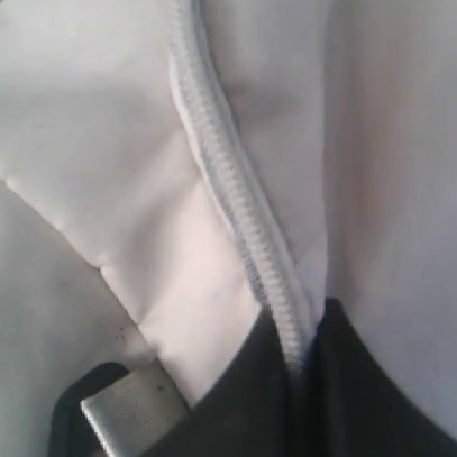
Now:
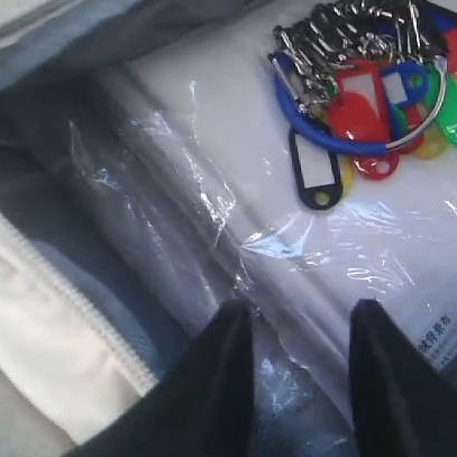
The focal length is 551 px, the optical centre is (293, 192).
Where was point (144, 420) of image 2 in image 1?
on the gripper
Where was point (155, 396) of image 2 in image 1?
on the gripper
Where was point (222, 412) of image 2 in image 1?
on the gripper
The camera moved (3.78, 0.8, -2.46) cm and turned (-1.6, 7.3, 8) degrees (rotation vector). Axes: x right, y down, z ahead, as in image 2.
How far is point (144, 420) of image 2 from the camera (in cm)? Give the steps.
In image 1: it moves with the camera, so can't triangulate
Estimated depth ~ 7.3 cm
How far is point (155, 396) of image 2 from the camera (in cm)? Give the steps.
In image 1: it moves with the camera, so can't triangulate
Estimated depth ~ 8.0 cm
